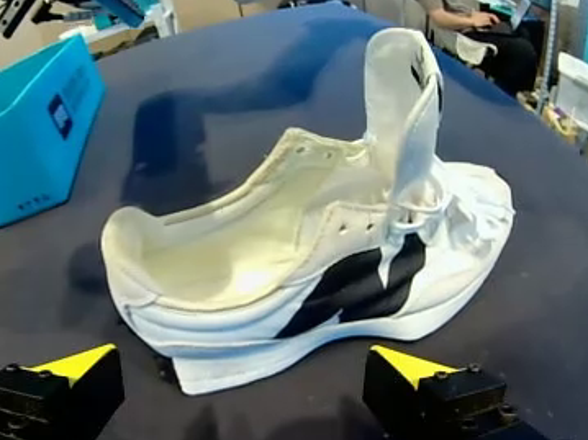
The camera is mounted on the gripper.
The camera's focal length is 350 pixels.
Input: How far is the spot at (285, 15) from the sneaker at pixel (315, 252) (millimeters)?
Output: Around 860 mm
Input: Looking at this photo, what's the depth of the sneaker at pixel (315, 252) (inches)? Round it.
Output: Around 6 in
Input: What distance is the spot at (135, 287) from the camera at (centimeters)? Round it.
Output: Around 14 cm
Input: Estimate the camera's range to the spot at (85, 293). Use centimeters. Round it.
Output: Around 26 cm
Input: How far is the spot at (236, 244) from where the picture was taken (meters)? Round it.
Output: Around 0.21 m
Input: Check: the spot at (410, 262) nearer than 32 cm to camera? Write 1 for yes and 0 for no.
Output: 1
